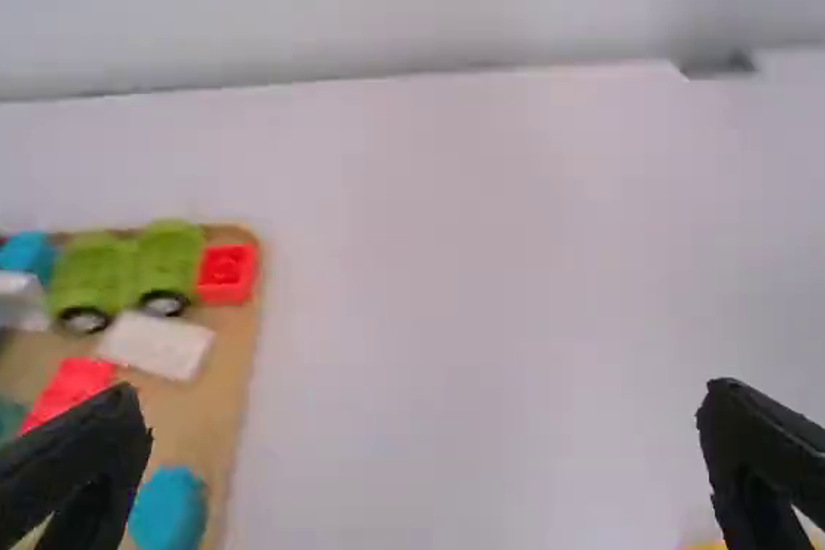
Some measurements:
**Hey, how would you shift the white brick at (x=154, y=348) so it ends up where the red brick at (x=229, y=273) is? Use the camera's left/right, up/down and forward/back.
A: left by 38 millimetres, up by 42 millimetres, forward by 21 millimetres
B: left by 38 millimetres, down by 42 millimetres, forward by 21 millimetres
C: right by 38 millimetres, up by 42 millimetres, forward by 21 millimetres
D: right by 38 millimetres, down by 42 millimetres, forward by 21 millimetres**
C

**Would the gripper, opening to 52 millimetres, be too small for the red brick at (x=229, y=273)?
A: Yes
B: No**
B

